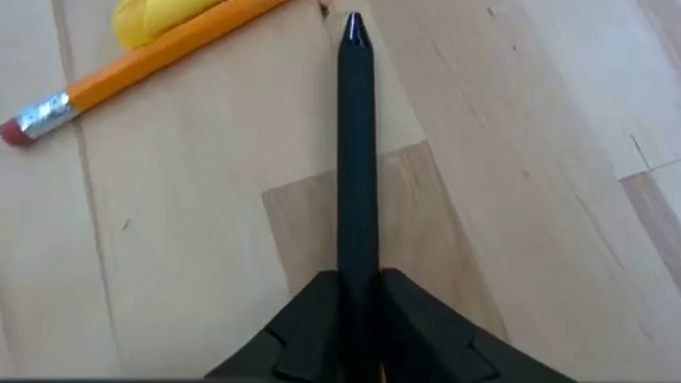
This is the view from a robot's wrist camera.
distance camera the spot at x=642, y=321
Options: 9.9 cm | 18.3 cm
9.9 cm
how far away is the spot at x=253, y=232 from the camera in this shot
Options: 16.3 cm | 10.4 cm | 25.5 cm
10.4 cm
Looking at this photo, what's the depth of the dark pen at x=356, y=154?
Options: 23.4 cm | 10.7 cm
10.7 cm
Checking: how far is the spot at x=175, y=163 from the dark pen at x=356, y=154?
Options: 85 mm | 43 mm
43 mm
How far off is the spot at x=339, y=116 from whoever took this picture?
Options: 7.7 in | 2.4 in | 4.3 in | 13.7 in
4.3 in
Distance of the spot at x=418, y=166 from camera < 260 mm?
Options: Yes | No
Yes
